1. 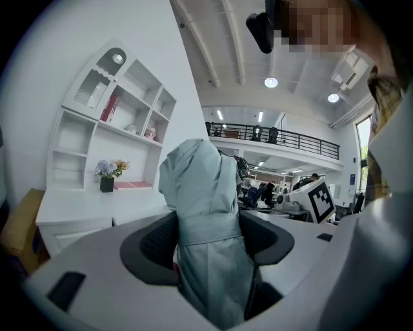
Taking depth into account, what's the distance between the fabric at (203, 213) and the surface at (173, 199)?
about 38 millimeters
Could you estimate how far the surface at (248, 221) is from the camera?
about 87 millimeters
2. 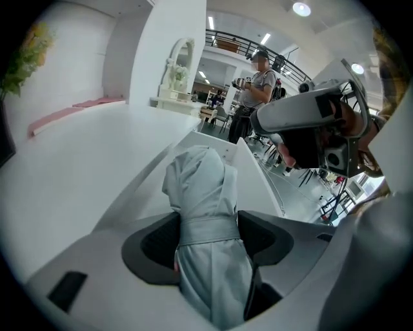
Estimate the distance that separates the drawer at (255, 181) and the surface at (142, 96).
about 976 millimeters
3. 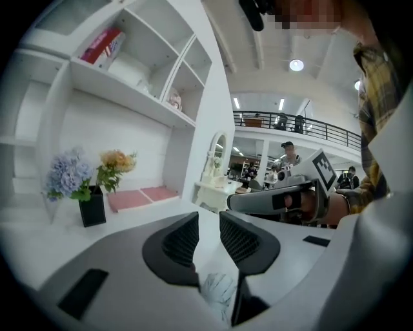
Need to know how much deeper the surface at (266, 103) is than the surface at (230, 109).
about 2277 millimeters
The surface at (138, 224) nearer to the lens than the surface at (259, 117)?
yes
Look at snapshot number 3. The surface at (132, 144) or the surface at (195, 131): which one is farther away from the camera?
the surface at (195, 131)
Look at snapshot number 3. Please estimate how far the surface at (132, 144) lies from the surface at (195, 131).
about 410 millimeters
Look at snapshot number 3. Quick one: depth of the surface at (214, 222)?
about 446 millimeters
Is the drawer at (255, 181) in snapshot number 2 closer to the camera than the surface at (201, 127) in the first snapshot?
yes
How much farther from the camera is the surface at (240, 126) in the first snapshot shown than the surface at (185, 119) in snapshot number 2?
4434 millimeters
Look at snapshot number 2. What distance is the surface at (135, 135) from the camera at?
about 135 millimeters
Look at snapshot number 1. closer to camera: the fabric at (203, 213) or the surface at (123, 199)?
the fabric at (203, 213)
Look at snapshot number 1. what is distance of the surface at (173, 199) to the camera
about 105 millimeters
